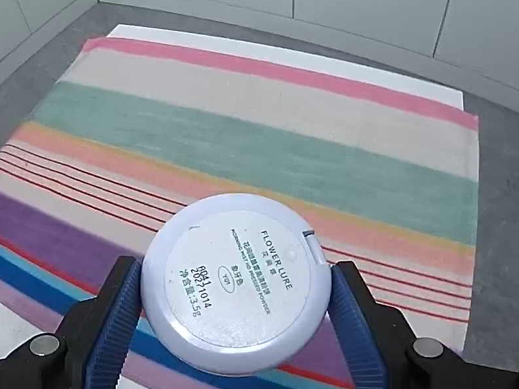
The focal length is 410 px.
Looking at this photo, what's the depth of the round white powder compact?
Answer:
0.109 metres
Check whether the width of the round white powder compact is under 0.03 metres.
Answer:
No
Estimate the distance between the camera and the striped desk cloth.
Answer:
0.483 metres
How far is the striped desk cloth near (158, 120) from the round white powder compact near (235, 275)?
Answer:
0.394 metres
